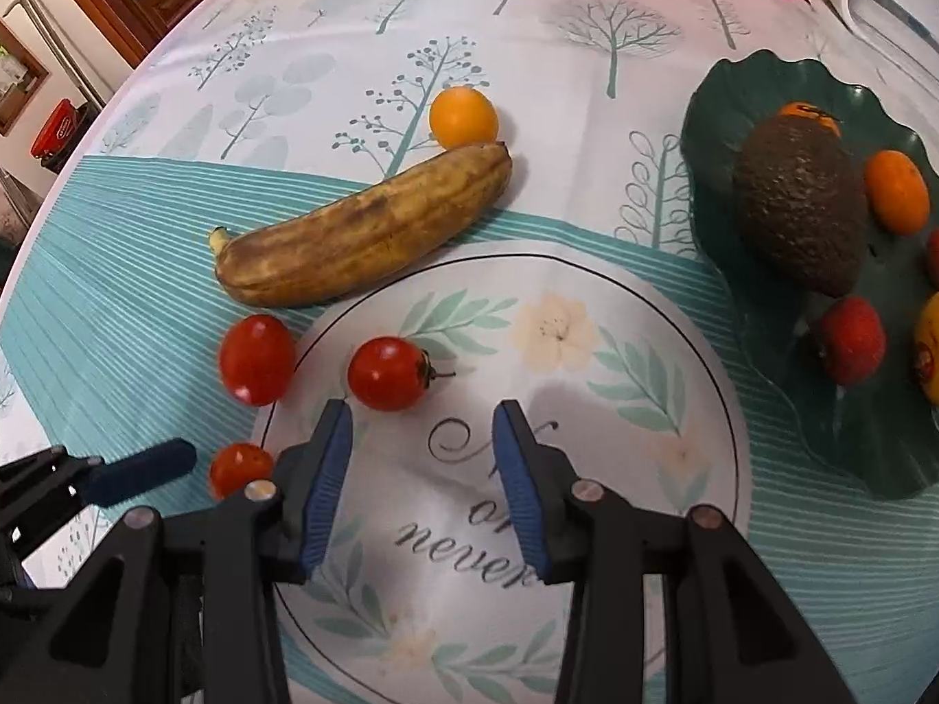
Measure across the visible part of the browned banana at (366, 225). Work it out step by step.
True span ≈ 3.5 cm
Opposite edges: (354, 194), (386, 278)
Apparent span = √((386 − 354)² + (278 − 194)²) = 90 px
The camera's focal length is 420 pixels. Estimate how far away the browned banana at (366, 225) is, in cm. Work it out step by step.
Distance = focal length × true span / apparent span = 420 × 3.5 / 90 = 16.3 cm
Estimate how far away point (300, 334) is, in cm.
17.8
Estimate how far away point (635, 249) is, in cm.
15.6
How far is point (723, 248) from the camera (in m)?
0.123
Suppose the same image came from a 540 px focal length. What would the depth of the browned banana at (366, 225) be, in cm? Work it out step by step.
Distance = focal length × true span / apparent span = 540 × 3.5 / 90 = 21.0 cm
